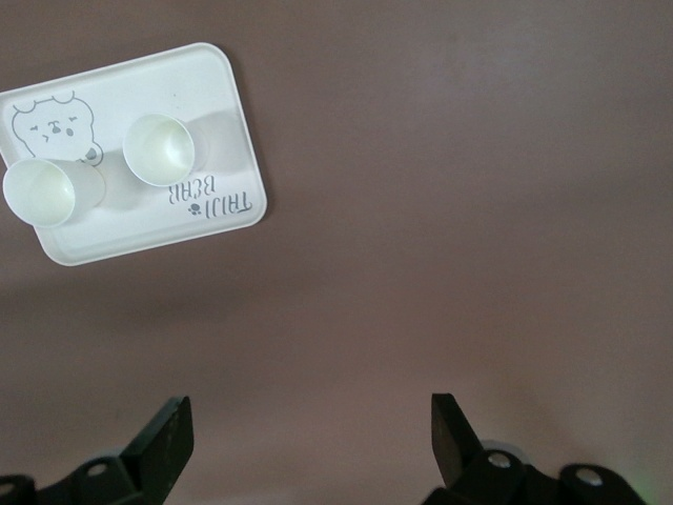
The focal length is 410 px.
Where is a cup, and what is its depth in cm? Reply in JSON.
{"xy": [47, 194], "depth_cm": 48.0}
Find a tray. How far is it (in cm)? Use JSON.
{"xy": [76, 116], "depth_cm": 50.2}
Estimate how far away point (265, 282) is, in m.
0.558
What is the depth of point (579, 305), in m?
0.560
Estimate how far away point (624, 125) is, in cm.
49.5
